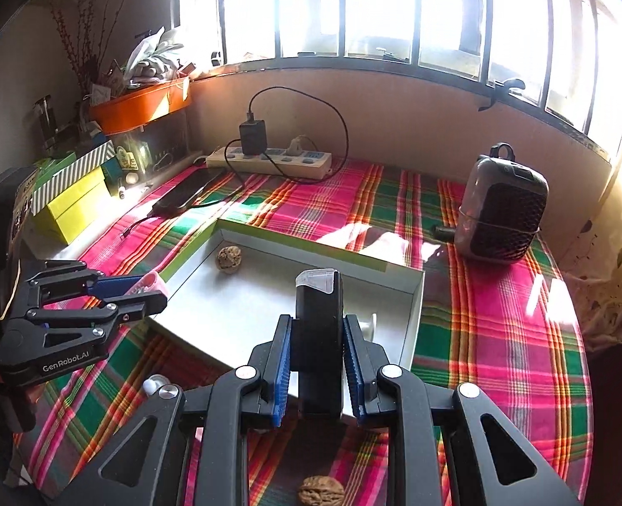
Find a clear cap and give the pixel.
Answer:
[319, 280]

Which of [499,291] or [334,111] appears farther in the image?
[334,111]

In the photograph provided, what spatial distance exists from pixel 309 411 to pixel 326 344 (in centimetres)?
3.0

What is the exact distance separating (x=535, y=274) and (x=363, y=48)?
0.501 meters

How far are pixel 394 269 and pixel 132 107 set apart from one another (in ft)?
1.818

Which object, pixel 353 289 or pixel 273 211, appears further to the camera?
pixel 273 211

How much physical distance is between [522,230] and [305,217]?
28.6 cm

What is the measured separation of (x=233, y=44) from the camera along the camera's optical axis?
1.417ft

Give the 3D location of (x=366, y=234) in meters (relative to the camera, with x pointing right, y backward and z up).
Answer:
(0.070, -0.319, 0.023)

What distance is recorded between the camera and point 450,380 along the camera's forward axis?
17.7 cm

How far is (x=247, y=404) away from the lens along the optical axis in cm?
6.7

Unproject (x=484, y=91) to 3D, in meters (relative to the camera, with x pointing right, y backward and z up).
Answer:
(0.317, -0.320, 0.299)

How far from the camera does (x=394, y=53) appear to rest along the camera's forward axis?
0.373 m

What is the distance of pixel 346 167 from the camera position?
1.583ft

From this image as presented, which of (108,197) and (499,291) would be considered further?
(108,197)

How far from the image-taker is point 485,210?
23.4cm

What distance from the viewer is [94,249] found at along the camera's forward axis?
1.033ft

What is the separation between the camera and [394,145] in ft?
1.527
